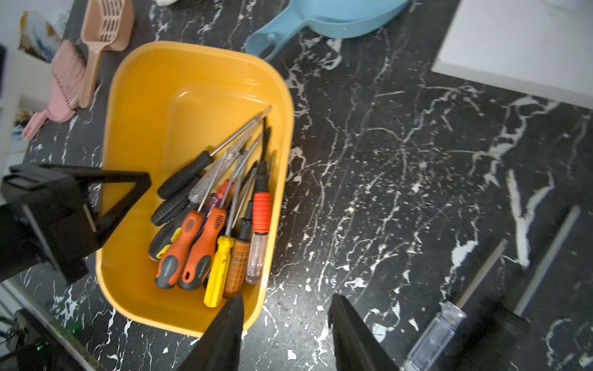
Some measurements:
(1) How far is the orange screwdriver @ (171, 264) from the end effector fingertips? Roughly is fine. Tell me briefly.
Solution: Distance from the fingertips to the orange screwdriver @ (171, 264): 17 cm.
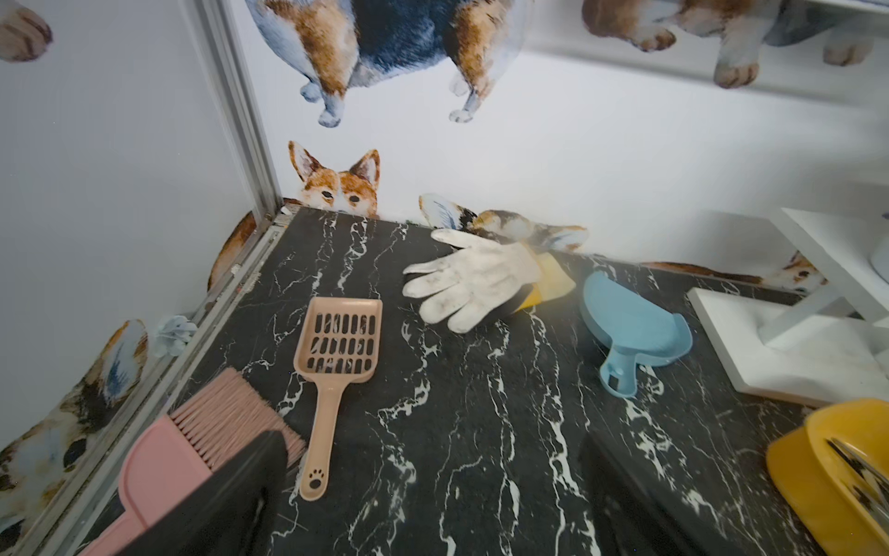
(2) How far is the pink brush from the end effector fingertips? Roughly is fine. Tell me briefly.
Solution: Distance from the fingertips to the pink brush: 30 cm.
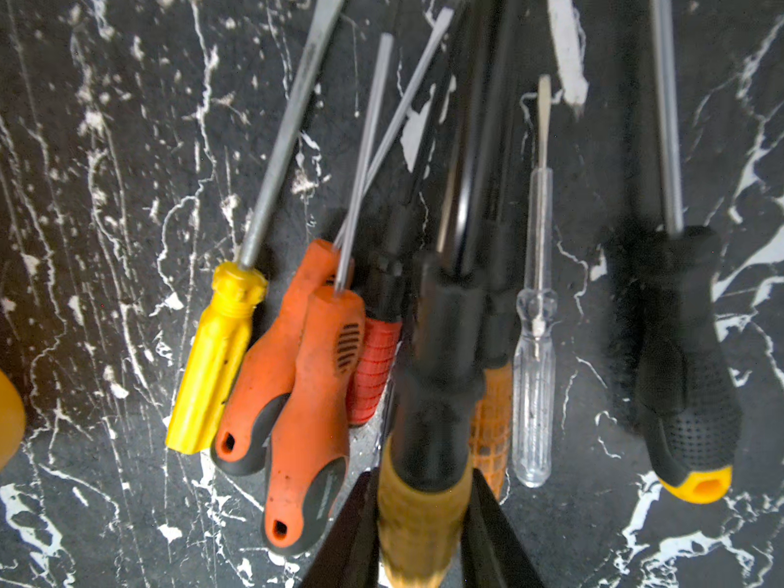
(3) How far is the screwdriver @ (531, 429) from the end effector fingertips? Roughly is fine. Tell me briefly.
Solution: Distance from the fingertips to the screwdriver @ (531, 429): 4 cm.
